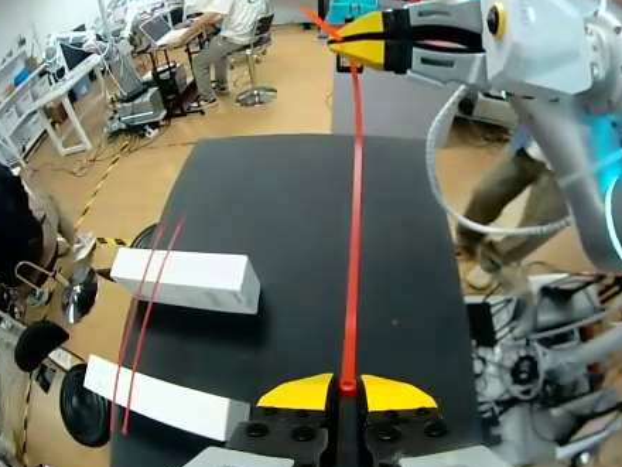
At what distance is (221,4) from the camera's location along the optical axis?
1559 mm

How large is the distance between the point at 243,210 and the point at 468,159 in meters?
1.763

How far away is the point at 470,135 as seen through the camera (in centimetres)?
200.8

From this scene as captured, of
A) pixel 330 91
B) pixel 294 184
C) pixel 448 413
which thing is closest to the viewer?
pixel 448 413

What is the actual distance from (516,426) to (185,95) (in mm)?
3426

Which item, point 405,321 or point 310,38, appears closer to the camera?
point 405,321

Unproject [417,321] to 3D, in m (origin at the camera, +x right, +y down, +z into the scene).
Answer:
(0.192, 0.161, 0.503)

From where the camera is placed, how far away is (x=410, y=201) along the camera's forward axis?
2.195ft

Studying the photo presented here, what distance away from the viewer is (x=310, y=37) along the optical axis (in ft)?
11.696

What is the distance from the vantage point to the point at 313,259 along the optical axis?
1.950 ft

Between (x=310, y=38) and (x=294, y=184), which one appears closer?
(x=294, y=184)

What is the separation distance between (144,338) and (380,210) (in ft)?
1.893

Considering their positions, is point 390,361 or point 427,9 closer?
point 427,9

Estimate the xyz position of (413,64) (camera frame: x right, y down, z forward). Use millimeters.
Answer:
(73, -129, 191)

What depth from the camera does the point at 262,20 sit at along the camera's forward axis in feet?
5.721

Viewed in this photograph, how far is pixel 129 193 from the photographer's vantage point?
1911mm

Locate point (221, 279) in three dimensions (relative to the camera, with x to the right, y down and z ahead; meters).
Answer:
(-0.142, 0.070, 0.454)

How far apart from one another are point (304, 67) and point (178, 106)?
4.529 feet

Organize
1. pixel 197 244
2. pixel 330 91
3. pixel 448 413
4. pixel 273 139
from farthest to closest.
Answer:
1. pixel 330 91
2. pixel 273 139
3. pixel 197 244
4. pixel 448 413

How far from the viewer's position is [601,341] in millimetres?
630

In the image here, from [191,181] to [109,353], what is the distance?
1.171m

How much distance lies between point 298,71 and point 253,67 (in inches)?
29.52

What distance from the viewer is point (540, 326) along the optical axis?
86.8cm
